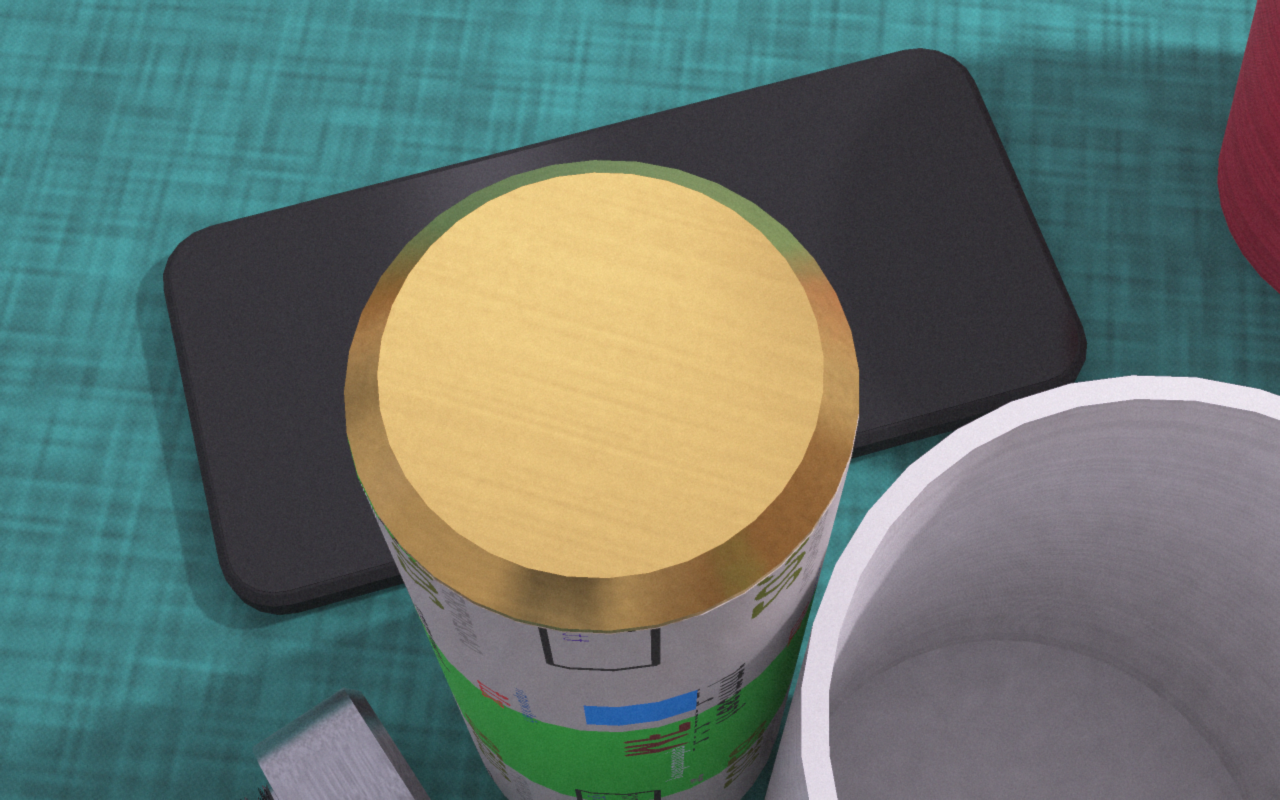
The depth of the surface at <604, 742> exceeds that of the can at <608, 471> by 1.6 inches.
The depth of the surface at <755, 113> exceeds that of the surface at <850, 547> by 5.4 inches.
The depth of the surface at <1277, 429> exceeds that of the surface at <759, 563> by 1.4 inches.
